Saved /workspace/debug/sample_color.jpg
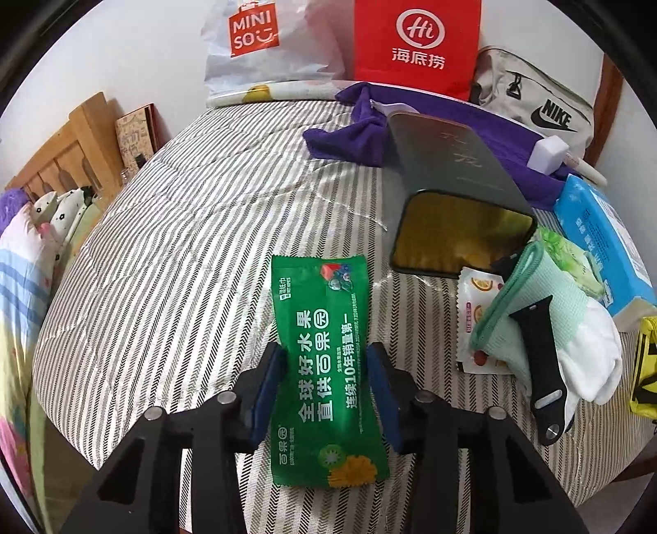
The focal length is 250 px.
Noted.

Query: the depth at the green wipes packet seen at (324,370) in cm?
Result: 11.3 centimetres
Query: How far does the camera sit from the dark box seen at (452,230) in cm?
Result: 11.6 centimetres
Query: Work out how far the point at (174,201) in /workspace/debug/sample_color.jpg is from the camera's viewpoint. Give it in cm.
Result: 20.2 centimetres
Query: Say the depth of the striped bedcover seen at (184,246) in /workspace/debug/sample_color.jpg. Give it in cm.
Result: 16.7 centimetres
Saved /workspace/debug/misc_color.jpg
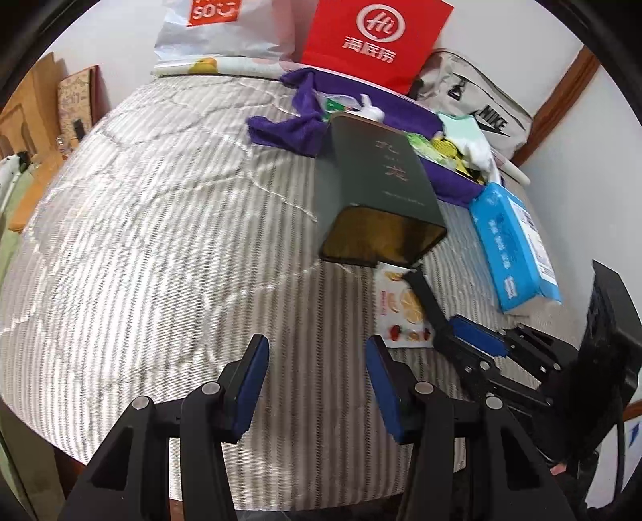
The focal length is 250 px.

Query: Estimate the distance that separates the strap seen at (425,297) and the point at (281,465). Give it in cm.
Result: 16.3 centimetres
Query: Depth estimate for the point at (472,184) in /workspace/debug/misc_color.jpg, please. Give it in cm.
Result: 24.9 centimetres
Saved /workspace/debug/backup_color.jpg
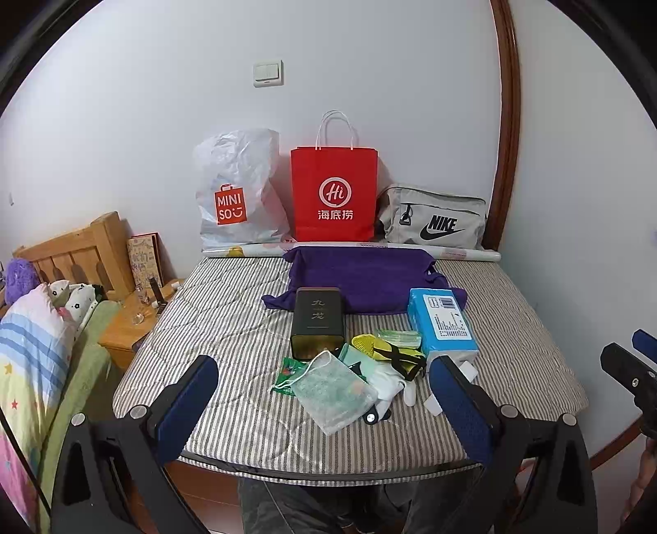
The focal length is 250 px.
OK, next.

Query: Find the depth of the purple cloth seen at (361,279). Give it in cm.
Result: 58.3 centimetres
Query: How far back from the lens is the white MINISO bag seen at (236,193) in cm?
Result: 58.2 centimetres
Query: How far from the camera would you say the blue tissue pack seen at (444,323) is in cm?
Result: 38.0 centimetres
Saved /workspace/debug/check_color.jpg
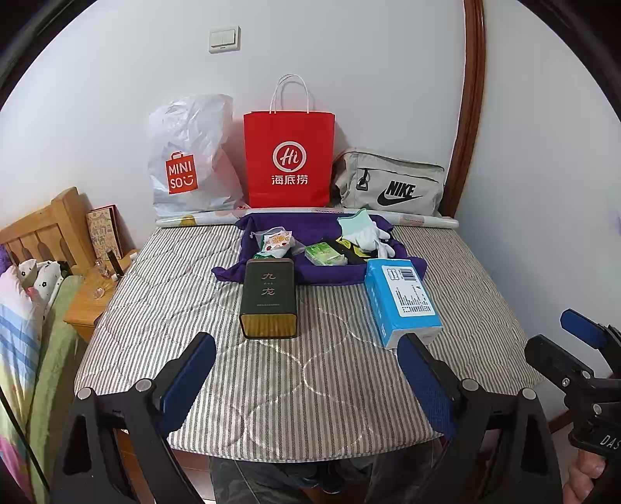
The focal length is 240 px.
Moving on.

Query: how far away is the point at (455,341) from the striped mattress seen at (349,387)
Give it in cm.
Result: 21.8 centimetres
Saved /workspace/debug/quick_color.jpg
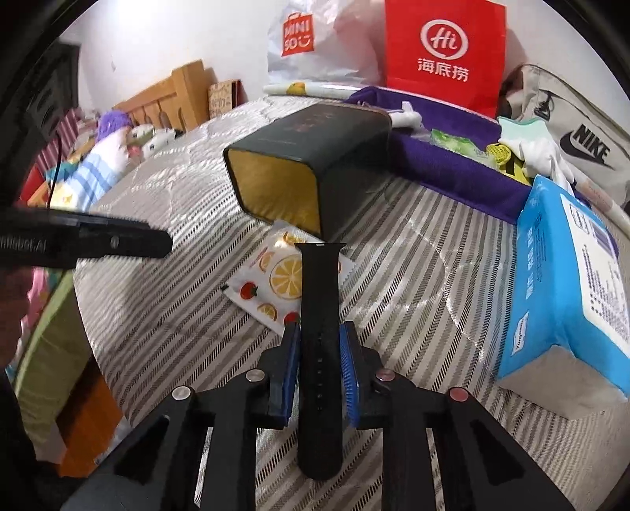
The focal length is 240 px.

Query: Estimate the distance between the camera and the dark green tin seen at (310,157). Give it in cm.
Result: 12.1 centimetres
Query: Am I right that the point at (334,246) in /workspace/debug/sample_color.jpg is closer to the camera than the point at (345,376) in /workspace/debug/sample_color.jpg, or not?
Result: no
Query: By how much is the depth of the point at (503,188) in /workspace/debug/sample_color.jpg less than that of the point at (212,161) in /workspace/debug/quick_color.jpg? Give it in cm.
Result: 16.0 centimetres
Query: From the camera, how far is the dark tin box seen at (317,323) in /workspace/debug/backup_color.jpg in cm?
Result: 38.0 centimetres
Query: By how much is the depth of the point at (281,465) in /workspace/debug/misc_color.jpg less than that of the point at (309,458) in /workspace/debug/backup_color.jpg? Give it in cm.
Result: 15.0 centimetres
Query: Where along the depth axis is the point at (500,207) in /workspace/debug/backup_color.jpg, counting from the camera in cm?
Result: 73.0 centimetres
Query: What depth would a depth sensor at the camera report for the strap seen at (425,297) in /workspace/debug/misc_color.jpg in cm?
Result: 18.6 centimetres
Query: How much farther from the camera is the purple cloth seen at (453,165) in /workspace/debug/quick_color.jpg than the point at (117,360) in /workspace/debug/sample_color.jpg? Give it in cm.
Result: 5.3 centimetres
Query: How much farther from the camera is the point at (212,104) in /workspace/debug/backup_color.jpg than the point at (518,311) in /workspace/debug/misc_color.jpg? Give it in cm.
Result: 36.4 centimetres
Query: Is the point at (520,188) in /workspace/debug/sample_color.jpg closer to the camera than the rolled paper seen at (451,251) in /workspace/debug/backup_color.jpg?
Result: yes
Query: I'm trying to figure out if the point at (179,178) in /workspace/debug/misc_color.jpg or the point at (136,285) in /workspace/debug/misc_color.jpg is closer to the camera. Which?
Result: the point at (136,285) in /workspace/debug/misc_color.jpg
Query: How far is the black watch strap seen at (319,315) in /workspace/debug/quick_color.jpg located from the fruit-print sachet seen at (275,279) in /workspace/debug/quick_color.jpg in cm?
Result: 3.7 centimetres
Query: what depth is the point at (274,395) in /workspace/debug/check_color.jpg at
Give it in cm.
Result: 28.5 centimetres
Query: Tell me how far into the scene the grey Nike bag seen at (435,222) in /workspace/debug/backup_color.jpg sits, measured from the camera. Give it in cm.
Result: 65.8 centimetres
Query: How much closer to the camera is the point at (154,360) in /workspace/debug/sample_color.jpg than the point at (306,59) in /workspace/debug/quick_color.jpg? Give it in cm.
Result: 22.3 centimetres
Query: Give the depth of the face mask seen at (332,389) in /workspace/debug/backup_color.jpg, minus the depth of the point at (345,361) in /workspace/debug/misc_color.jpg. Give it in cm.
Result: 17.5 centimetres
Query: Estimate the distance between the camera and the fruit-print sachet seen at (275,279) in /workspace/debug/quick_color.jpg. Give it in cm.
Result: 14.8 centimetres
